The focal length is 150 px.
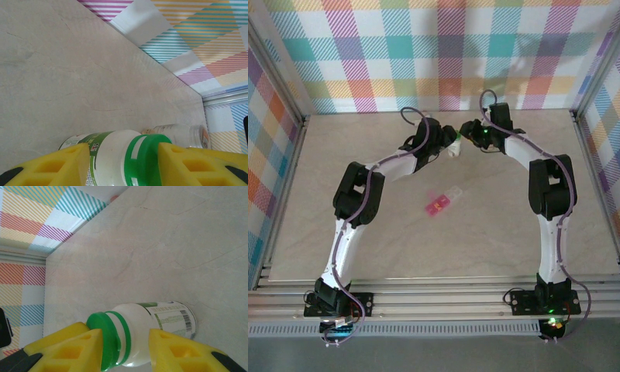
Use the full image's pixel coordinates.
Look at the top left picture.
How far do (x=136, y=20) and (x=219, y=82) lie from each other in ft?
1.215

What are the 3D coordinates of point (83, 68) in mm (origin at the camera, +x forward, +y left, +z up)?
(204, 51, 34)

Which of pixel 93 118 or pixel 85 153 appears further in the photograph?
pixel 93 118

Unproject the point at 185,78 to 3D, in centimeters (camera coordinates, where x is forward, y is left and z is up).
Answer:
(46.0, -19.2, 4.4)

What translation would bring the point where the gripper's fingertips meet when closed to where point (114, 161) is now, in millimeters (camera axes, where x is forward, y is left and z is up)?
(3, 5, -8)

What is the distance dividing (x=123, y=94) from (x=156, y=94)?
0.105 m

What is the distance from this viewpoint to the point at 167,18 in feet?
0.865

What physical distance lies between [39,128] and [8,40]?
9.1 cm

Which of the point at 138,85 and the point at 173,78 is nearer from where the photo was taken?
the point at 138,85

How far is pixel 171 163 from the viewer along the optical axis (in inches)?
2.70

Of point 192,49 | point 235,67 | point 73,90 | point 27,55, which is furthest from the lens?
point 235,67

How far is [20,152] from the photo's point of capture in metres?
0.131

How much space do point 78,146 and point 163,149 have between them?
0.046 meters

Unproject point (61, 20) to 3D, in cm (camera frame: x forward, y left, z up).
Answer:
(19.7, 7.9, 9.4)

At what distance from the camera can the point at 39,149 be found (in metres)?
0.143

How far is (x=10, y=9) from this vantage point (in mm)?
155

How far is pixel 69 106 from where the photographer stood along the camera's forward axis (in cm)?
17.6

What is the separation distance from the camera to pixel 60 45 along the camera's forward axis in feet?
0.614

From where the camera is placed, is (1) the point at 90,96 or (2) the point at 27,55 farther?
(1) the point at 90,96

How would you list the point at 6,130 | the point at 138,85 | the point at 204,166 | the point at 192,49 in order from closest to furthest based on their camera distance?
the point at 204,166
the point at 6,130
the point at 138,85
the point at 192,49

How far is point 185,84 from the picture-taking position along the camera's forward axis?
18.83 inches

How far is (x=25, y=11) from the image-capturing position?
6.53 inches

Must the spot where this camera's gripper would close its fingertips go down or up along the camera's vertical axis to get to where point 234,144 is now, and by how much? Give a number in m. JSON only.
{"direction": "down", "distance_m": 0.142}

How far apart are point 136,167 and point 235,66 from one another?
444mm

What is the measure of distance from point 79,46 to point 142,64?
150 millimetres

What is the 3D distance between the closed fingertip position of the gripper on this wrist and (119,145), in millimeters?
8

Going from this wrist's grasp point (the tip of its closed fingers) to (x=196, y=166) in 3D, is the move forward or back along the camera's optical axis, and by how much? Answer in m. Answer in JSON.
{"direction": "back", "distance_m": 0.023}
